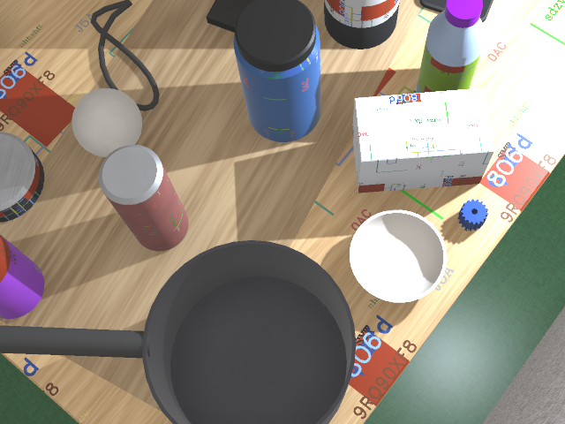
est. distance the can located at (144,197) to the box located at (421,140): 24.8 cm.
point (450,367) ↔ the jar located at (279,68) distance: 93.8 cm.
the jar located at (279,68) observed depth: 66.7 cm.
